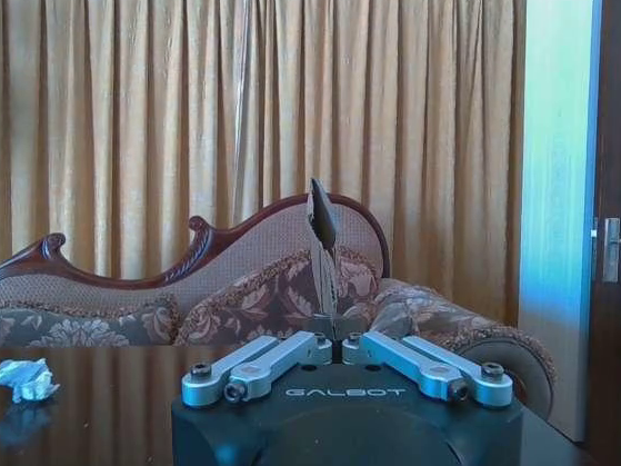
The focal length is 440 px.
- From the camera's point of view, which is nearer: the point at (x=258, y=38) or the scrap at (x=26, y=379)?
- the scrap at (x=26, y=379)
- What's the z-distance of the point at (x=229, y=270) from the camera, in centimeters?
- 176.0 cm
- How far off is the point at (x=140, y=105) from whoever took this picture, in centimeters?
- 222.1 cm
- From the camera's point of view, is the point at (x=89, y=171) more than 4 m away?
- nope
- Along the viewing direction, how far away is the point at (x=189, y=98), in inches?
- 89.8 in
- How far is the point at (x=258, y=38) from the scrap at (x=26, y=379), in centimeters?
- 221.5 cm
